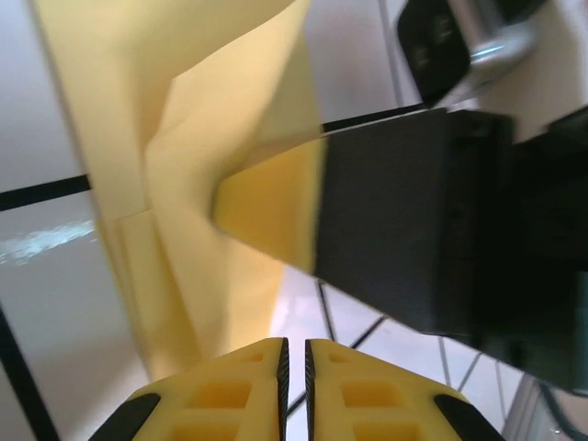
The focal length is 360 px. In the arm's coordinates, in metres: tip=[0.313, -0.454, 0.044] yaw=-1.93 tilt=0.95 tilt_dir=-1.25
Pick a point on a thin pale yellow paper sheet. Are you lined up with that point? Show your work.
Thin pale yellow paper sheet: at (185, 89)
Where the gripper would land if lowered straight down: (218, 333)
Error right in the picture ≈ -0.015 m
Error up in the picture ≈ 0.075 m
Picture right, in the arm's axes = (cos(yaw), sin(yaw)) = (cos(-1.93), sin(-1.93)) = (-0.352, -0.936)
Picture up, in the arm's axes = (-sin(yaw), cos(yaw)) = (0.936, -0.352)
Move = error right * picture right + error up * picture up = -0.015 * (-0.352, -0.936) + 0.075 * (0.936, -0.352) = (0.075, -0.012) m
New position = tip + move = (0.313, -0.454) + (0.075, -0.012) = (0.388, -0.466) m
Distance to move = sqrt(0.075^2 + (-0.012)^2) = 0.076 m
Lined up (within 0.02 m)? 0.076 >= 0.02, so no
